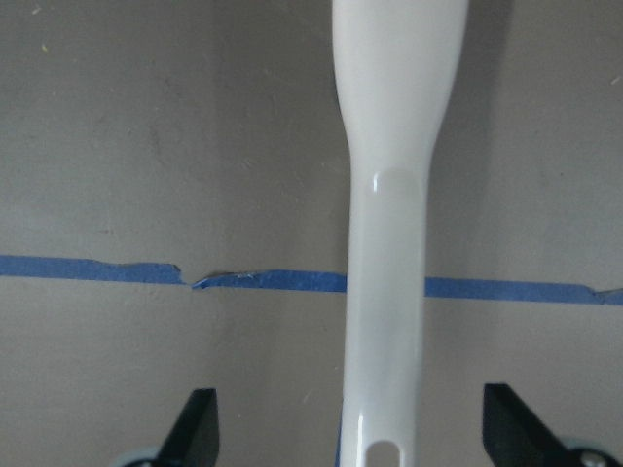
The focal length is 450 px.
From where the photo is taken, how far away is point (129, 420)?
0.227 metres

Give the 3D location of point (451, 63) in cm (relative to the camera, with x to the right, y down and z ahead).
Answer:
(4.0, -4.9, 13.0)

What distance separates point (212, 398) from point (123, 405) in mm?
111

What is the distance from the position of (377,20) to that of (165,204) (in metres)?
0.115

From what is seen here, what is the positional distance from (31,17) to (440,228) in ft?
0.597

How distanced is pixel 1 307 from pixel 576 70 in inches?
10.54

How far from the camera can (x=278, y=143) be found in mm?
185

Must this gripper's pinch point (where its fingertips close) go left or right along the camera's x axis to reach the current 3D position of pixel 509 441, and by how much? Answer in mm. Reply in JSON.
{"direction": "right", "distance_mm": 43}

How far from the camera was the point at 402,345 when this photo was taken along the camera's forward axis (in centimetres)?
13.5

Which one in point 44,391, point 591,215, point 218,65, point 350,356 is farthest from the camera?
point 44,391

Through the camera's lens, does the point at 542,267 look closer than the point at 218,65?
No

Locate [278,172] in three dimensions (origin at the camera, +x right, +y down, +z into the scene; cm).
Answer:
(-1.4, -2.6, 18.9)

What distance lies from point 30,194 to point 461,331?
201 mm

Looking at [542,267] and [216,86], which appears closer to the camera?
[216,86]

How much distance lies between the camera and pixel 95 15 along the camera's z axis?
16.9 centimetres

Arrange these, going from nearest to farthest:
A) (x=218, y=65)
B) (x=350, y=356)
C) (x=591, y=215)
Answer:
(x=350, y=356) < (x=218, y=65) < (x=591, y=215)

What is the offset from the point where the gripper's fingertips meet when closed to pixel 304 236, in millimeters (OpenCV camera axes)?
(-16, -57, 38)

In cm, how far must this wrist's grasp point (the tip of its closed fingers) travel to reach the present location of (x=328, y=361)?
5.9

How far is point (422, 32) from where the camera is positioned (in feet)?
0.408

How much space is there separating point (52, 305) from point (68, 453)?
86mm

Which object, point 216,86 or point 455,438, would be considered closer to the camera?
point 216,86

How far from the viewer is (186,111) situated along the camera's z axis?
180 mm

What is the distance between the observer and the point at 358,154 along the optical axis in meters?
0.135

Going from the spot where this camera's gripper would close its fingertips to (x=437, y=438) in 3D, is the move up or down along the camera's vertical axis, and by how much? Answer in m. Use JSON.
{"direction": "down", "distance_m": 0.048}

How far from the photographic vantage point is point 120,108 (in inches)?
7.06

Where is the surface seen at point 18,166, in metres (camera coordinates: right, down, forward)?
(-0.122, -0.028, 0.186)

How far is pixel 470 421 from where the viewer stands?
23.2 cm
